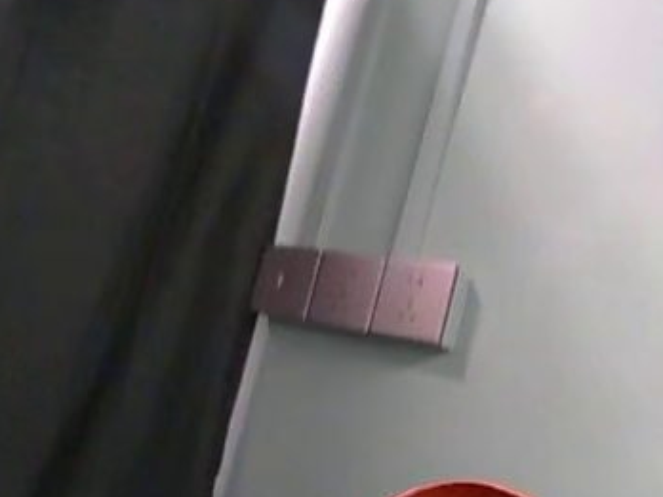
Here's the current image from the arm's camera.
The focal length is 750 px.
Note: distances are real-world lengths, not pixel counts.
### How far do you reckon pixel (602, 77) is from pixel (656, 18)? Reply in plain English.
Just about 8.2 centimetres.

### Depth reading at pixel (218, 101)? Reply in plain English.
91.7 centimetres, roughly.

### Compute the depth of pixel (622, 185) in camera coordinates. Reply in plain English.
Estimated at 75.2 centimetres.

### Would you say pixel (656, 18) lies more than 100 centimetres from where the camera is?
No.

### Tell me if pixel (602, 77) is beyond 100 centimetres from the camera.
No.

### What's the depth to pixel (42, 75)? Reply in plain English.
Depth: 79.9 centimetres.

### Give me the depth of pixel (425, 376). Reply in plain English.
I'd estimate 80.3 centimetres.

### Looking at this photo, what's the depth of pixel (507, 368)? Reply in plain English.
The camera is 75.6 centimetres from pixel (507, 368).

